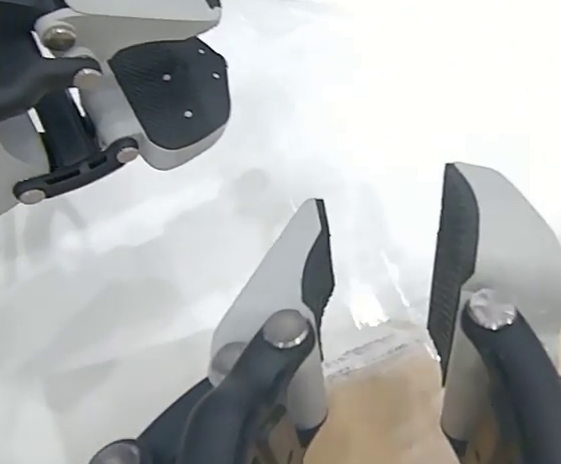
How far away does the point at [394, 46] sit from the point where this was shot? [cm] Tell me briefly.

The z-distance from the camera to the point at [394, 46] is 35.9 cm.

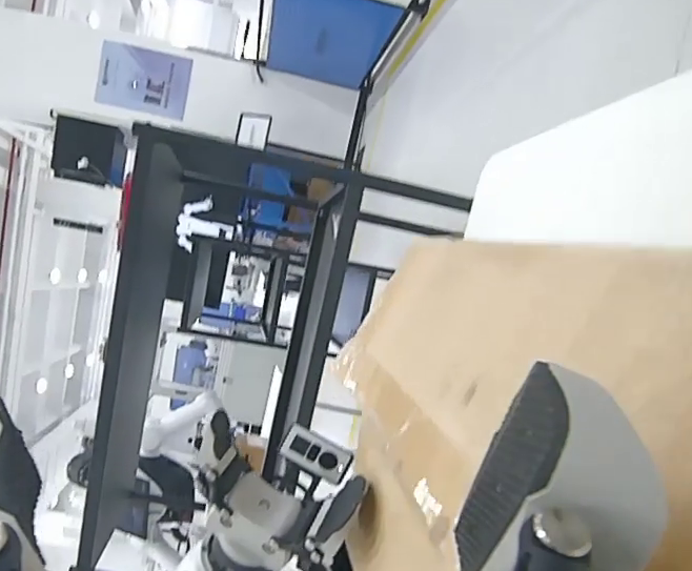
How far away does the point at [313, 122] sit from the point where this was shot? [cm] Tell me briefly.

The z-distance from the camera to the point at [313, 122] is 339.2 cm.

